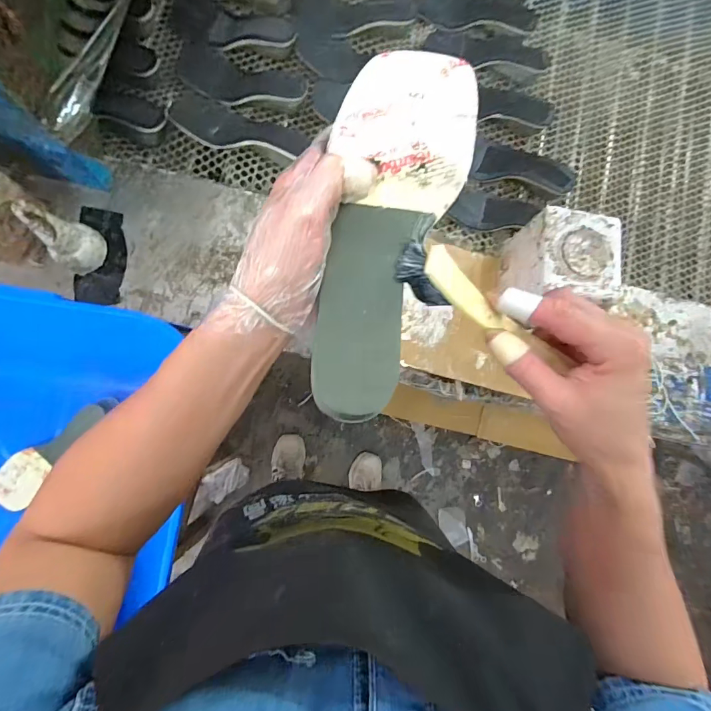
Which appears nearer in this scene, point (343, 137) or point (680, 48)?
point (343, 137)

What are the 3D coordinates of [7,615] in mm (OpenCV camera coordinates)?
(-164, 123, 195)

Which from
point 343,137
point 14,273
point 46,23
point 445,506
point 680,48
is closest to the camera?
point 343,137

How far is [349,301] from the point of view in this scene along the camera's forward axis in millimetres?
230

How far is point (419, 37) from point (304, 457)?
1.084m

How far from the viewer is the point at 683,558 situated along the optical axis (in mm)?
1349

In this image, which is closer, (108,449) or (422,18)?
(108,449)

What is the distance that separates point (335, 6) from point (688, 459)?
5.405 feet

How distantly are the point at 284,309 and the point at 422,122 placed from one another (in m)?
0.131

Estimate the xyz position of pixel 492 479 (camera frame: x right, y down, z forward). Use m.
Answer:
(0.452, 0.408, 1.359)

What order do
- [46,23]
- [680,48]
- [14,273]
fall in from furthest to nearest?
[680,48], [14,273], [46,23]

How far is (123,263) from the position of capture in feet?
2.111

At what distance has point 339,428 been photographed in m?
1.355

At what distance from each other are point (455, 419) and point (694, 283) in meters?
0.772

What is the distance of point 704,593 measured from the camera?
1.387 metres

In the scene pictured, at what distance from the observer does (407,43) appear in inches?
29.40

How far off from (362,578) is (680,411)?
0.697 metres

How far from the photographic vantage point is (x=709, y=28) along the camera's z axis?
0.824 metres

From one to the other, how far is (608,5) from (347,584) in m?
1.119

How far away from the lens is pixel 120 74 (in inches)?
25.74

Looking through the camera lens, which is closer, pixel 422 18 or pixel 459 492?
pixel 422 18

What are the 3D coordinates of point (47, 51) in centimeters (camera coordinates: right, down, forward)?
(-35.9, -35.5, 48.3)

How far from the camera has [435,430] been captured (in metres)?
1.374
